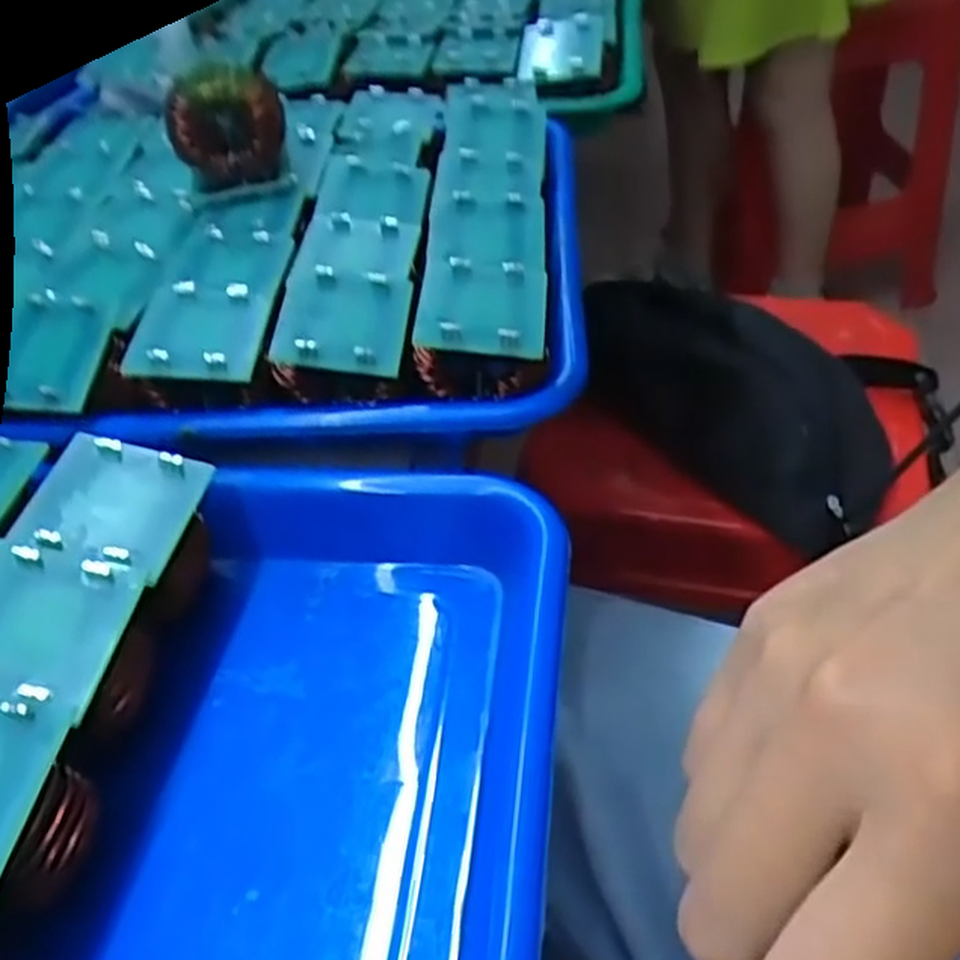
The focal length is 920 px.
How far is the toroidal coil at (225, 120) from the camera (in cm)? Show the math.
Endpoints: (221, 63), (221, 190)
Physical span ≈ 5.5 cm
Span in pixels = 190 − 63 = 127 px
Depth = focal length × physical span / span in pixels = 920 × 5.5 / 127 = 39.8 cm
